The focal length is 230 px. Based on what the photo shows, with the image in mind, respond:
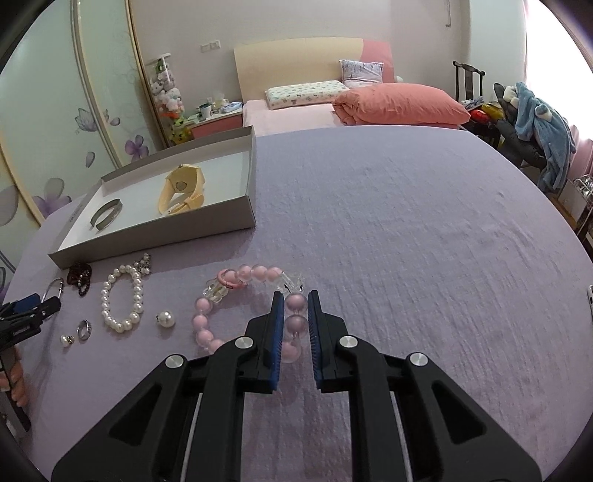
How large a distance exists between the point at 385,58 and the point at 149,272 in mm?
2479

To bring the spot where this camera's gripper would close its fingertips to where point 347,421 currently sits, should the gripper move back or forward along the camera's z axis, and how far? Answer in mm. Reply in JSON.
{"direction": "back", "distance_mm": 34}

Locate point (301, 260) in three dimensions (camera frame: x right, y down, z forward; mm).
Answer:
(4, 16, 178)

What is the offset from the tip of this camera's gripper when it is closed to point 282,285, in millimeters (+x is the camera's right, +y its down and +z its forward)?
(-10, -6, 23)

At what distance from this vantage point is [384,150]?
11.69 inches

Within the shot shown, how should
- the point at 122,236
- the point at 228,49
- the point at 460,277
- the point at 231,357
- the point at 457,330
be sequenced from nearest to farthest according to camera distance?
1. the point at 231,357
2. the point at 457,330
3. the point at 460,277
4. the point at 122,236
5. the point at 228,49

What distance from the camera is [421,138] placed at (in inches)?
12.92

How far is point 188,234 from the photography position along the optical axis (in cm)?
19.9

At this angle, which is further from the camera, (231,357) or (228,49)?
(228,49)

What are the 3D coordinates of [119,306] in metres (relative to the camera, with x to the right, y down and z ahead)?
(-0.164, 0.061, 0.160)

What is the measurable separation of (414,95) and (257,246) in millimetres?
1219

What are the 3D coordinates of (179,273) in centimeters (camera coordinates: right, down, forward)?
(-10.3, 2.9, 18.1)

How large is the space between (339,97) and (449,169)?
1.201 metres

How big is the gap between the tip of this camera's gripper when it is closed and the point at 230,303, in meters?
0.057

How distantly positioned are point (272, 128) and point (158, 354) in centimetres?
132.1

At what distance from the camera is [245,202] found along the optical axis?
187 millimetres

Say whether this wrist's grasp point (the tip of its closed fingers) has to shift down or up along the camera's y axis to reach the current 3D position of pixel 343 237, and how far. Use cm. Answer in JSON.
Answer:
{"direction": "up", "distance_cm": 3.9}

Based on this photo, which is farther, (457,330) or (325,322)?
(457,330)

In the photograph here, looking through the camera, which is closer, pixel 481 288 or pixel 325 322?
pixel 325 322

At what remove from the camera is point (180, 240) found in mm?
203

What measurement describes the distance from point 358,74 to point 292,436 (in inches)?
89.29

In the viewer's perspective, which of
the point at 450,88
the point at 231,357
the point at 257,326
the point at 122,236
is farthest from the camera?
the point at 450,88

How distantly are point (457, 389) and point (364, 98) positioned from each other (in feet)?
3.854

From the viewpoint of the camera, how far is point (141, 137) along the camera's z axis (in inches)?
58.06

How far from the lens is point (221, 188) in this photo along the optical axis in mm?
264

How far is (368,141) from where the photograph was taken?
0.320m

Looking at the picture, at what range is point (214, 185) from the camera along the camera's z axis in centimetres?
27.2
